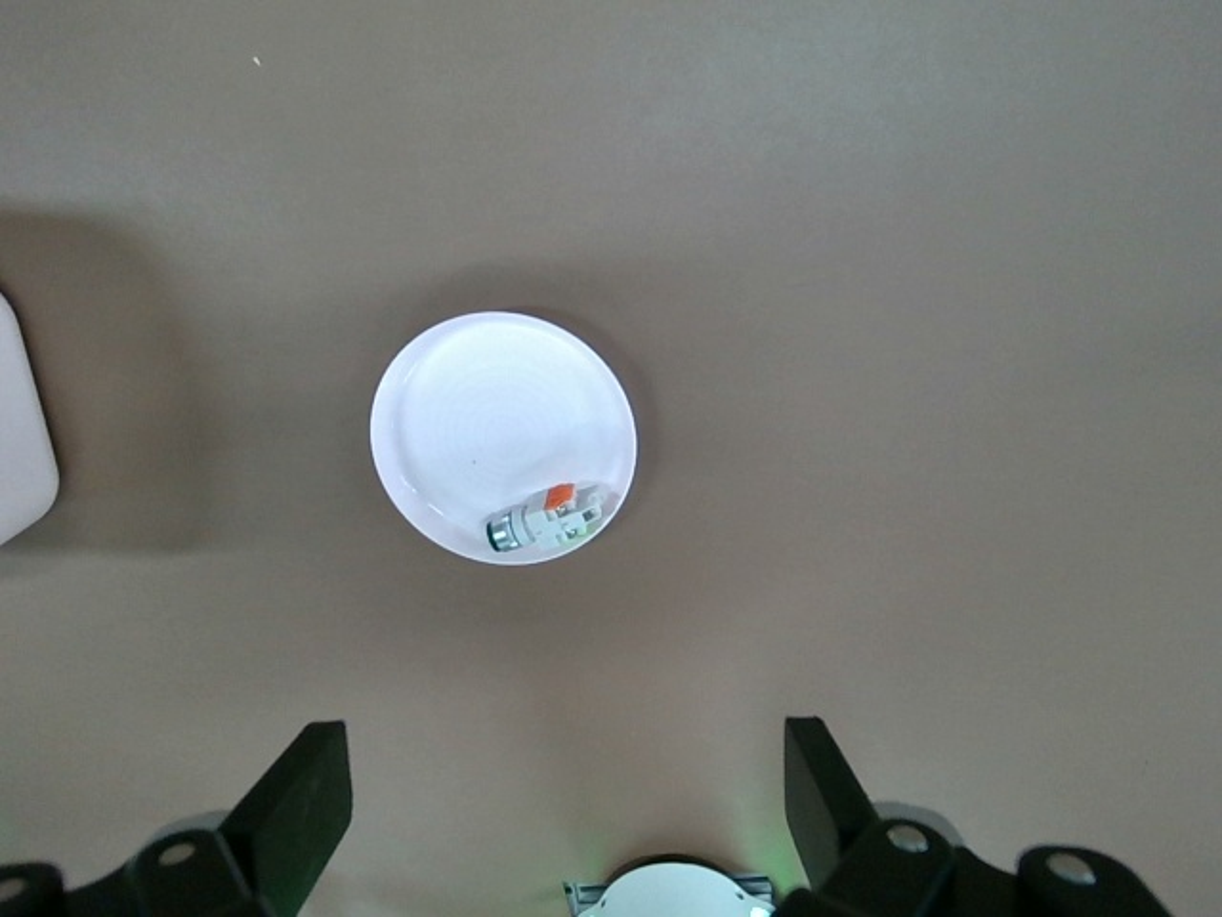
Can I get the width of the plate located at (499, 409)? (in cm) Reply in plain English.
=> Around 18.2 cm across.
